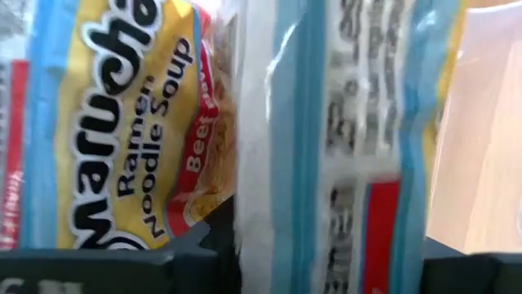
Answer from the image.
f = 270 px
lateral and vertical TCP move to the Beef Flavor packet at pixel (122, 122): 1.9 in to the left, 1.5 in up
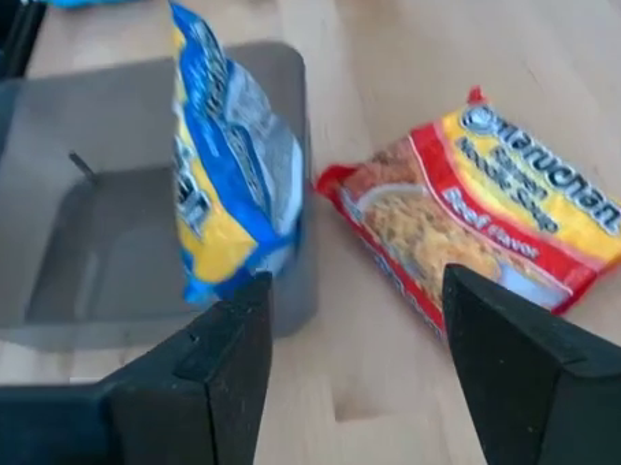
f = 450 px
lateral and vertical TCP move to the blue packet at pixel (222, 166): 1.6 in to the left, 0.7 in up
